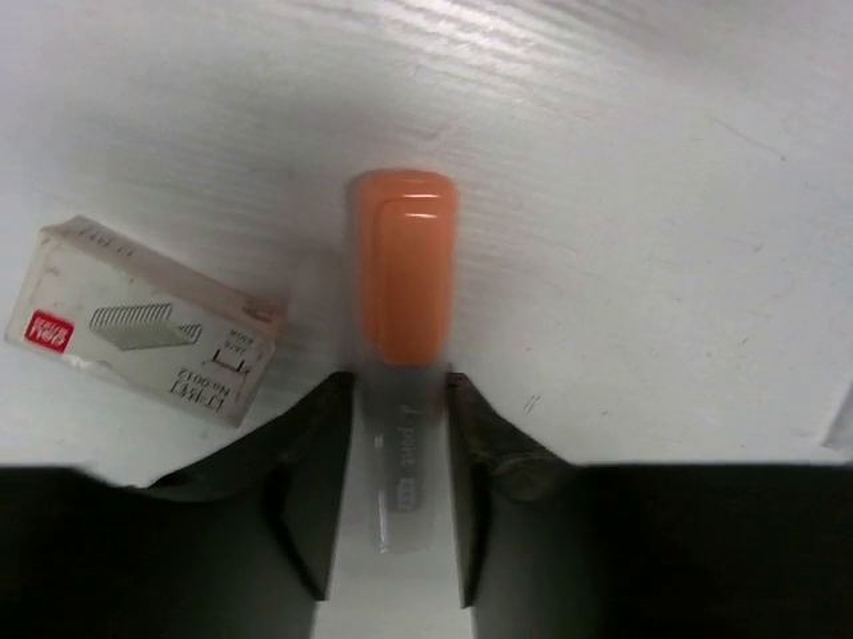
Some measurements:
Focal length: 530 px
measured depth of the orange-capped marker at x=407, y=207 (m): 0.116
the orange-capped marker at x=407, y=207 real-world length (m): 0.046
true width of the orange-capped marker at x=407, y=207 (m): 0.021
